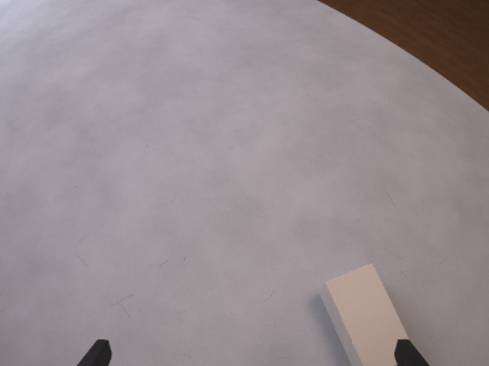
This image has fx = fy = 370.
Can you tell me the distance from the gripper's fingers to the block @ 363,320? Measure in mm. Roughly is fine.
70 mm
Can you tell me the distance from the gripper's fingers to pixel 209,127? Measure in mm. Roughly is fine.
169 mm
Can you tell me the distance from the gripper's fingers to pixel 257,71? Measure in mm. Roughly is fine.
224 mm
